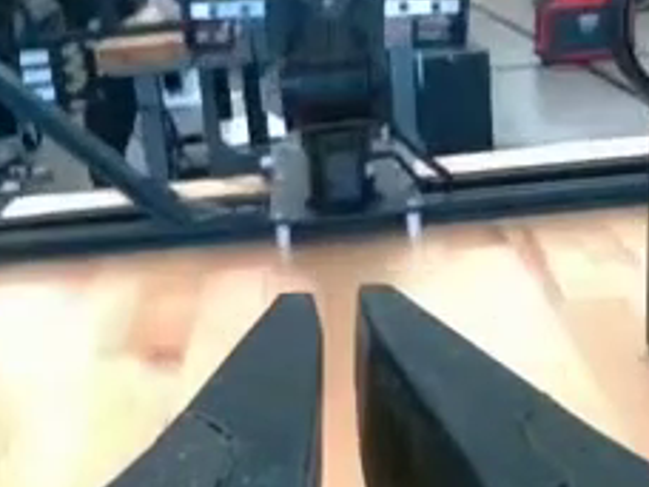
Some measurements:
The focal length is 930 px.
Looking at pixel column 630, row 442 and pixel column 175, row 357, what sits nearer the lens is pixel column 630, row 442.
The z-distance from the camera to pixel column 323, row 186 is 78.9 cm.
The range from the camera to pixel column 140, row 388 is 55.8 cm.
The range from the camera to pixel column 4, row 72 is 75.3 cm.
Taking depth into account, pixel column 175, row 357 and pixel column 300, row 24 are 22.6 cm apart.
